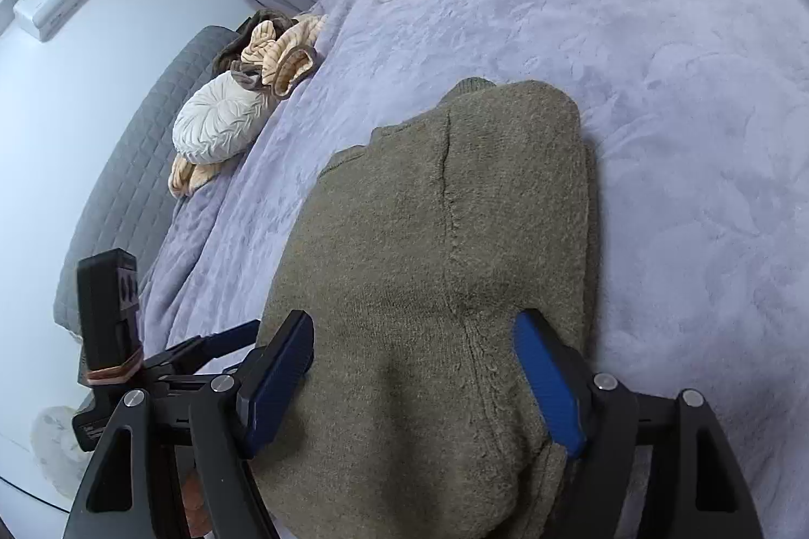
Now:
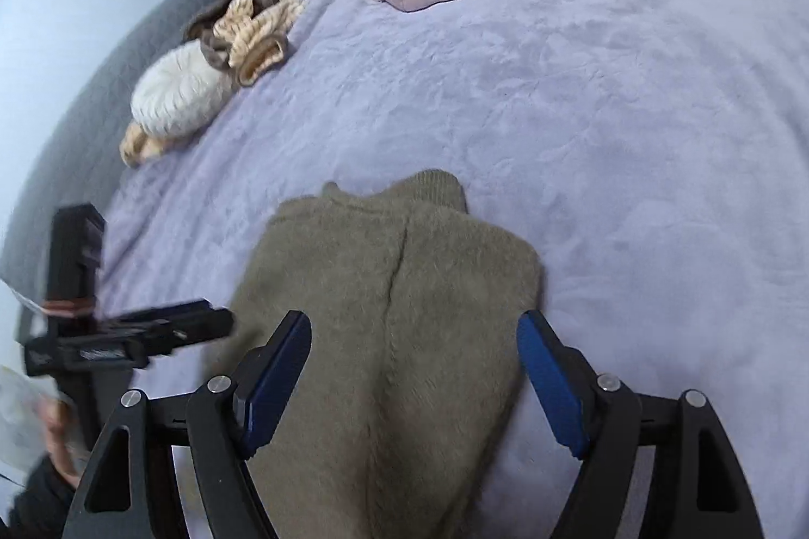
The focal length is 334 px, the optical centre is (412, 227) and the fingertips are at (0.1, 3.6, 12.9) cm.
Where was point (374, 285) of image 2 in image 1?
[427, 173]
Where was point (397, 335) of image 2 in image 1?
[457, 212]
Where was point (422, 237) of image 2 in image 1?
[463, 114]
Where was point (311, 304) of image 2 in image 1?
[357, 214]
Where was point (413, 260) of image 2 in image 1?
[459, 137]
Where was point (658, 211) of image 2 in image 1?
[678, 52]
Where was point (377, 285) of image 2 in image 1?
[430, 171]
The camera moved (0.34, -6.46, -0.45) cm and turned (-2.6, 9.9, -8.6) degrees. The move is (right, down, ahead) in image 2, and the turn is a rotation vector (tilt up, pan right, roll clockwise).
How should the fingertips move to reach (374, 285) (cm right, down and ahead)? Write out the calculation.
Match in image 1: (427, 173)
Lens distortion: small
With the camera's turn undone = (427, 173) rotated by (2.6, -9.9, 8.6) degrees = (378, 156)
Shift in y = 156 − 285 = -129 px
Pixels from centre = 156 − 227 = -71 px
Depth = (focal length × move down − pixels from centre × move ahead) / shift = (334 × (-6.46) − (-71) × (-0.45)) / (-129) = (-2157.64 − 31.95) / (-129) = -2189.59 / (-129) = 17.0 cm
Right of the camera = (x − centre x) × depth / focal length = (374 − 412) × 17.0 / 334 = -1.9 cm
Down from the camera = (y − centre y) × depth / focal length = (285 − 227) × 17.0 / 334 = 3.0 cm
From the fingertips = (right, down, depth) − fingertips = (-1.9, 3.0, 17.0) − (0.1, 3.6, 12.9) = (-2.0, -0.6, 4.1) cm
Between the fingers? no
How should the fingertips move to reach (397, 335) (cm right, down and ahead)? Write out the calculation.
Match in image 1: (457, 212)
Lens distortion: small
With the camera's turn undone = (457, 212) rotated by (2.6, -9.9, 8.6) degrees = (402, 200)
Shift in y = 200 − 335 = -135 px
Pixels from centre = 200 − 227 = -27 px
Depth = (focal length × move down − pixels from centre × move ahead) / shift = (334 × (-6.46) − (-27) × (-0.45)) / (-135) = (-2157.64 − 12.15) / (-135) = -2169.79 / (-135) = 16.1 cm
Right of the camera ≈ -0.8 cm
Down from the camera ≈ 5.4 cm
From the fingertips = (right, down, depth) − fingertips = (-0.8, 5.4, 16.1) − (0.1, 3.6, 12.9) = (-0.9, 1.8, 3.2) cm
Between the fingers? no
